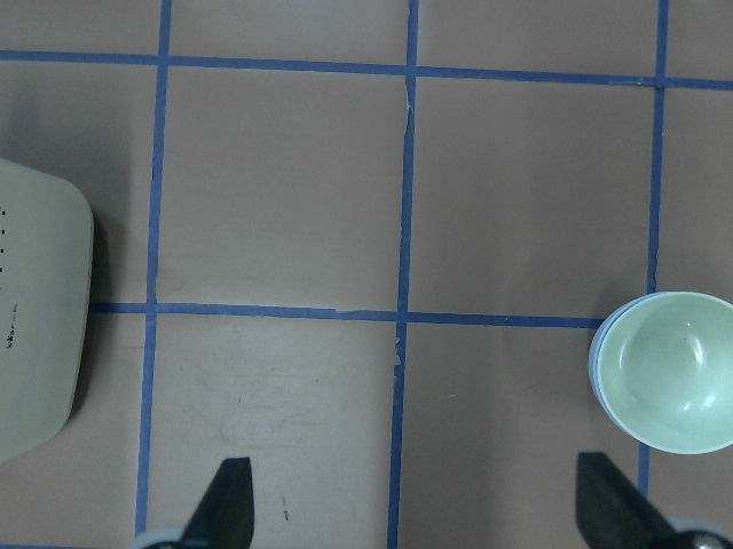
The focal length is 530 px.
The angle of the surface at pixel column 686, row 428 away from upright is 13 degrees.
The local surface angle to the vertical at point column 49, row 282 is 4 degrees.
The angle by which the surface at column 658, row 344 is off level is 6 degrees.
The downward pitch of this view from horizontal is 89 degrees.
